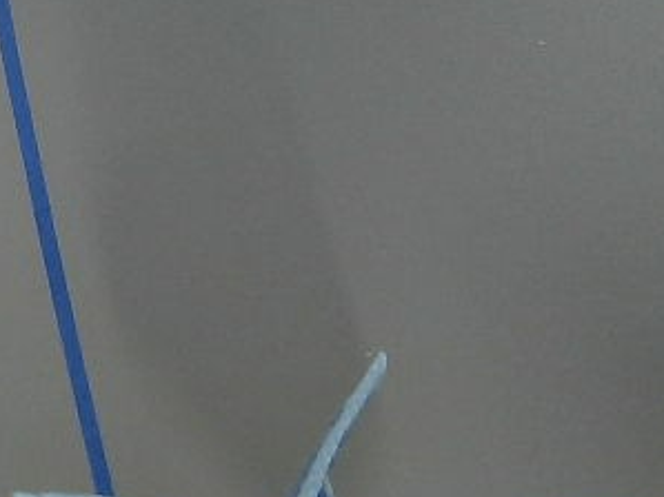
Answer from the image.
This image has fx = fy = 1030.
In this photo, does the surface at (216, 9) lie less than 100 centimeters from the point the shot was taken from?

Yes

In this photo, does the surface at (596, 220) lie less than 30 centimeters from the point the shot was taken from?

No

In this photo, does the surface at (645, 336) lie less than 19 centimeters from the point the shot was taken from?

No

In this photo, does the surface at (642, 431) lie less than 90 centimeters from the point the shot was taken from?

Yes

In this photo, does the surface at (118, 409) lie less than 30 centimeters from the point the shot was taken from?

No

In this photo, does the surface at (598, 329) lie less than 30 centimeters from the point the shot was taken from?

No

